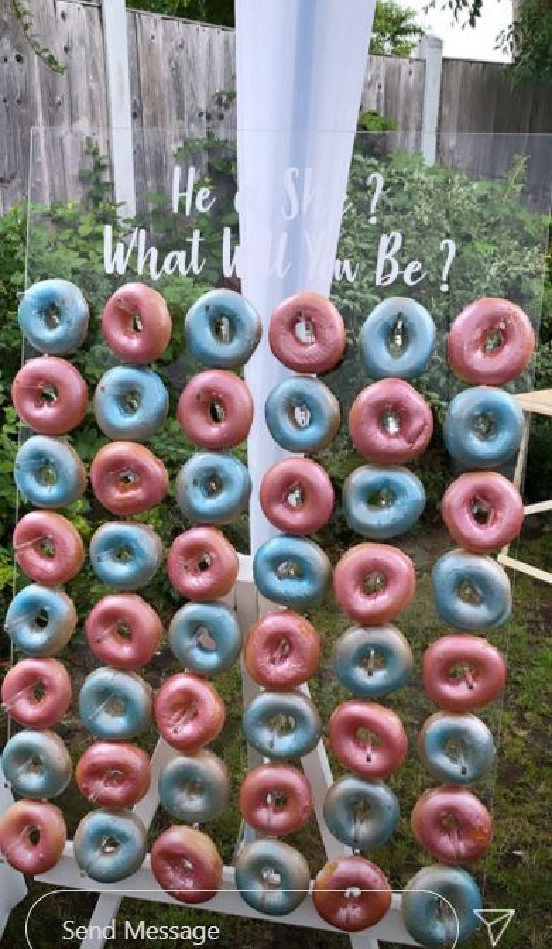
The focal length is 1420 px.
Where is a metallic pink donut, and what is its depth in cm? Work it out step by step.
Pixel: (390, 422)
Edge pixels: (376, 383), (404, 461)
Span in the image = √((404 − 376)² + (461 − 383)²) = 83 px
True span ≈ 8.7 cm
Depth = focal length × true span ÷ span in the image = 1420 × 8.7 ÷ 83 = 148.8 cm
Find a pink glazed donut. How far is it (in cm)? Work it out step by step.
Pixel: (490, 342)
Edge pixels: (460, 377), (518, 307)
Span in the image = √((518 − 460)² + (377 − 307)²) = 91 px
True span ≈ 9.5 cm
Depth = focal length × true span ÷ span in the image = 1420 × 9.5 ÷ 91 = 148.2 cm
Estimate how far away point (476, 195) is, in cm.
149.7
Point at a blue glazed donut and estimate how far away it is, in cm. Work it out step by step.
Pixel: (483, 427)
Edge pixels: (468, 468), (497, 389)
Span in the image = √((497 − 468)² + (468 − 389)²) = 84 px
True span ≈ 8.8 cm
Depth = focal length × true span ÷ span in the image = 1420 × 8.8 ÷ 84 = 148.8 cm
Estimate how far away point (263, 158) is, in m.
1.531
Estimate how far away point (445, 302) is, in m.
1.516
